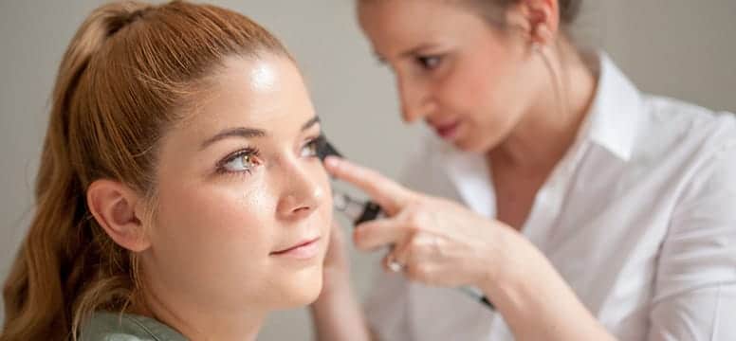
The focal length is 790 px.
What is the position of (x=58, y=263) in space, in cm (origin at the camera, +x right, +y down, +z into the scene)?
(-32, 10, 82)

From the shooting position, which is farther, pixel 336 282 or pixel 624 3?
pixel 624 3

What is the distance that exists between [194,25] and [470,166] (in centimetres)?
58

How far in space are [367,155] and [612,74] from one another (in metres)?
0.42

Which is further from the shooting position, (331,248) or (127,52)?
(331,248)

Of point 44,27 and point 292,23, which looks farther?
point 292,23

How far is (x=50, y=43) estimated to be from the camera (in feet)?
3.22

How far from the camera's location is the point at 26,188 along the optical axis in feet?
3.29

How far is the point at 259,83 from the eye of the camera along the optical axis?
713 mm

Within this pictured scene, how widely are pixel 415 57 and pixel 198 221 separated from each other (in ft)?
1.35

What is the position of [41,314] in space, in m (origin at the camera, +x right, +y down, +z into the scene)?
(-0.34, 0.15, 0.81)

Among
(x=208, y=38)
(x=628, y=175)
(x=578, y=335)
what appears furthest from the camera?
(x=628, y=175)

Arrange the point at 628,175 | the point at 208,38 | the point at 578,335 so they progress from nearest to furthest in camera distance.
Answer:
1. the point at 208,38
2. the point at 578,335
3. the point at 628,175

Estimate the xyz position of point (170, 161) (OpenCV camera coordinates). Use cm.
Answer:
(-18, -1, 70)

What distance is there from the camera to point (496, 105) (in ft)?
3.39

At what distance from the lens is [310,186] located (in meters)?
0.73

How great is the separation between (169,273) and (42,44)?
41cm

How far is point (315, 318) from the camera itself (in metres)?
1.07

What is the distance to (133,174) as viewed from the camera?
0.71 meters

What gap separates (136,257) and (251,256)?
0.44 ft

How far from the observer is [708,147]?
0.97 m

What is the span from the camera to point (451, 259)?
2.85 ft

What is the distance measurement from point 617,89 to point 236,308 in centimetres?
61
